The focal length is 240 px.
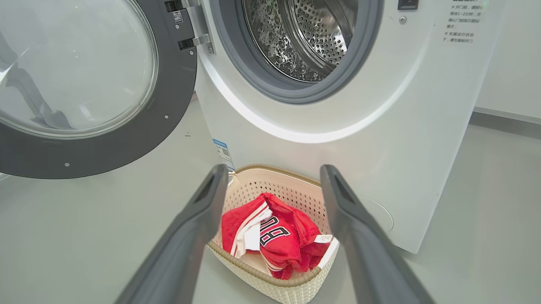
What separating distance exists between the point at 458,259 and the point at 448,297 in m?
0.099

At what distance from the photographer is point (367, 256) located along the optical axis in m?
0.068

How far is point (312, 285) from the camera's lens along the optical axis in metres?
0.386

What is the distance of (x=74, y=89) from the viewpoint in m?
0.393

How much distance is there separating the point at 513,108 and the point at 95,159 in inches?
46.92

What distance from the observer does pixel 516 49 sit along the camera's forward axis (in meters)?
0.695

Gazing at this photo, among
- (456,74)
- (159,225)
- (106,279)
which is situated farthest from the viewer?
(159,225)

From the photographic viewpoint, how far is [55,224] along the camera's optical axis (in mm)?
728

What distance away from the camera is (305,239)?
0.451 meters

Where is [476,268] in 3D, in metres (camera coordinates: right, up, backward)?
(0.420, -0.237, -0.457)

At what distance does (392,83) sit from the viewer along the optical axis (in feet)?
1.154

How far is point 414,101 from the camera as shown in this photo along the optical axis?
0.331 m

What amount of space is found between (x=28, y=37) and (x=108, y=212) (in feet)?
1.919

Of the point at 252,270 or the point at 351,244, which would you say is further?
the point at 252,270

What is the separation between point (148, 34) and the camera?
0.447 metres

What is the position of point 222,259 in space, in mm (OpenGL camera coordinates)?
(-89, -198, -418)

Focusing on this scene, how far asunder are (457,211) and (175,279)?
723mm

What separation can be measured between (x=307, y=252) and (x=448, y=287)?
0.282m

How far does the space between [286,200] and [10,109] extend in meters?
0.532

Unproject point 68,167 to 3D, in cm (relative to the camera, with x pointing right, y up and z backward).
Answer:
(-37.6, -2.9, -42.0)

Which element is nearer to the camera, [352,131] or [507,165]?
[352,131]

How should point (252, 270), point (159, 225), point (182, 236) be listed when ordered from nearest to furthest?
point (182, 236) < point (252, 270) < point (159, 225)

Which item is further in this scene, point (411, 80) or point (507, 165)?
point (507, 165)
